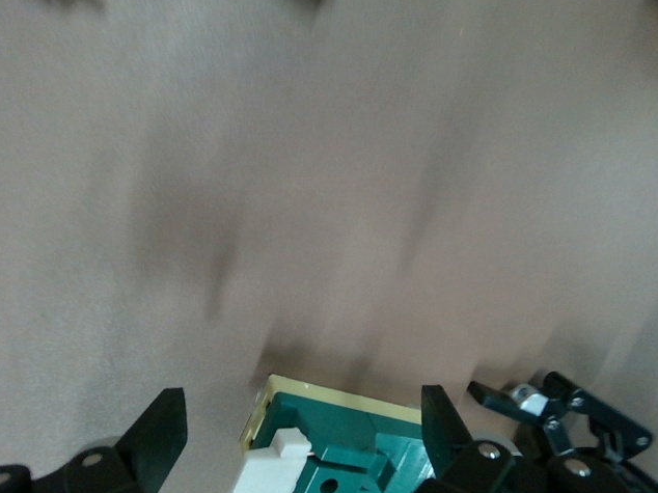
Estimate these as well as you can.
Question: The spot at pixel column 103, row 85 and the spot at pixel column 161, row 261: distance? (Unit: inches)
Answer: 2.9

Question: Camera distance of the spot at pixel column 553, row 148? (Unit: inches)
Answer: 8.8

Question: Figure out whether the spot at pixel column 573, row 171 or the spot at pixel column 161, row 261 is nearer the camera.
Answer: spot at pixel column 161, row 261

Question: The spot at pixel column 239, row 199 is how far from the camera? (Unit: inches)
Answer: 7.1

